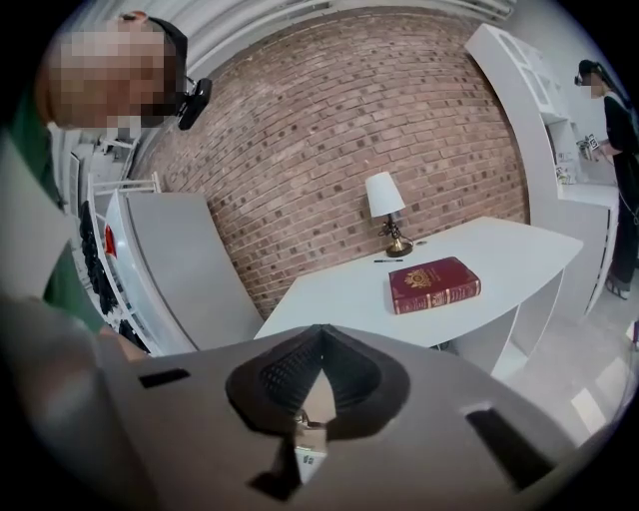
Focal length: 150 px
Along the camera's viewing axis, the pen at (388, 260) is 65.0 cm out.
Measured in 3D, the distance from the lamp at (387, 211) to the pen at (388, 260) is 22.5 cm.
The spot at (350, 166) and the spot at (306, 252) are 53.2 cm apart.
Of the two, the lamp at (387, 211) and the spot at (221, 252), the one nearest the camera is the lamp at (387, 211).
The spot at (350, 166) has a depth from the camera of 70.7 cm.
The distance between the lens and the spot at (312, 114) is 64.8 cm.
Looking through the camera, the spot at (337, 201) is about 76.8 cm away.
